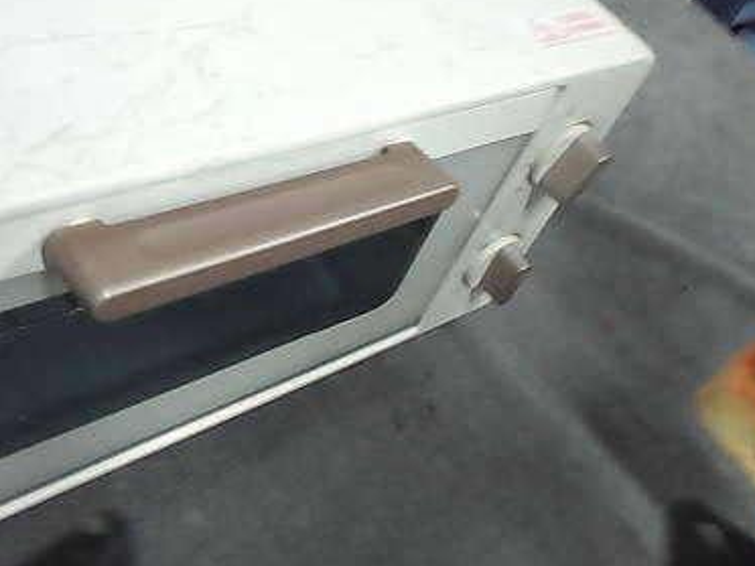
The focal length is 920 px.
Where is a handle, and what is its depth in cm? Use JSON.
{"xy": [128, 268], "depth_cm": 24.2}
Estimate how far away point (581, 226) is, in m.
0.666
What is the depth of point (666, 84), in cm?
85.4
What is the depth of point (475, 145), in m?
0.361
